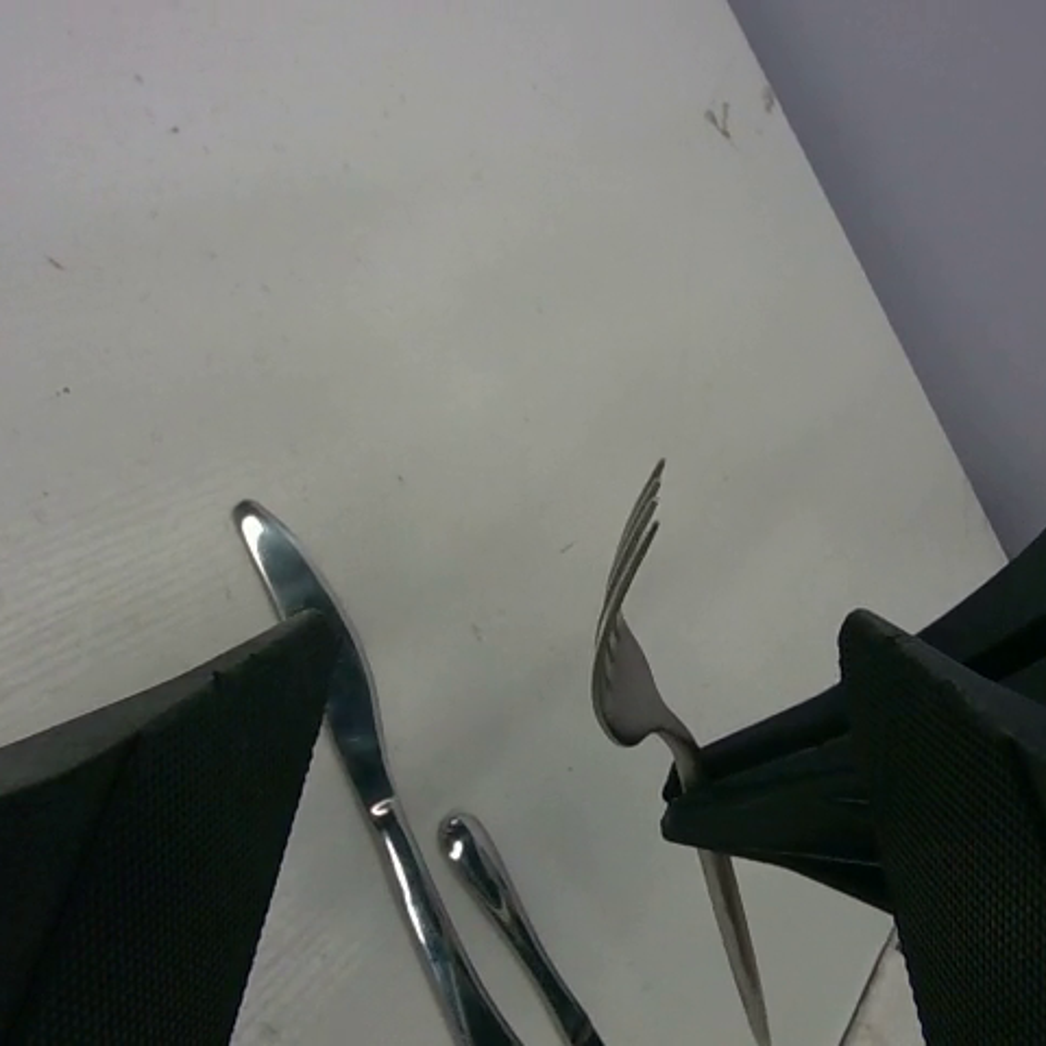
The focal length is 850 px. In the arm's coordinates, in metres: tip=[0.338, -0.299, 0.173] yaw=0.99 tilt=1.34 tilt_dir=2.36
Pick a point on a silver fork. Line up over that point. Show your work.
Silver fork: at (630, 707)
Spot straight below the gripper: (243, 773)
Gap right in the image ≈ 0.023 m
Gap up in the image ≈ -0.002 m
Image right, in the arm's axes = (cos(yaw), sin(yaw)) = (cos(0.99), sin(0.99)) = (0.549, 0.836)
Image up, in the arm's axes = (-sin(yaw), cos(yaw)) = (-0.836, 0.549)
Move = gap right * image right + gap up * image up = 0.023 * (0.549, 0.836) + (-0.002) * (-0.836, 0.549) = (0.014, 0.018) m
New position = tip + move = (0.338, -0.299) + (0.014, 0.018) = (0.352, -0.281) m
Length of the move = sqrt(0.014^2 + 0.018^2) = 0.023 m
Lined up before the move (within 0.02 m)? 0.023 >= 0.02, so no
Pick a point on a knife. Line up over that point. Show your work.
Knife: at (295, 587)
Spot straight below the gripper: (243, 773)
Gap right in the image ≈ 0.006 m
Gap up in the image ≈ 0.062 m
Image right, in the arm's axes = (cos(yaw), sin(yaw)) = (cos(0.99), sin(0.99)) = (0.549, 0.836)
Image up, in the arm's axes = (-sin(yaw), cos(yaw)) = (-0.836, 0.549)
Move = gap right * image right + gap up * image up = 0.006 * (0.549, 0.836) + 0.062 * (-0.836, 0.549) = (-0.049, 0.039) m
New position = tip + move = (0.338, -0.299) + (-0.049, 0.039) = (0.289, -0.260) m
Length of the move = sqrt((-0.049)^2 + 0.039^2) = 0.063 m
Lined up before the move (within 0.02 m)? 0.063 >= 0.02, so no
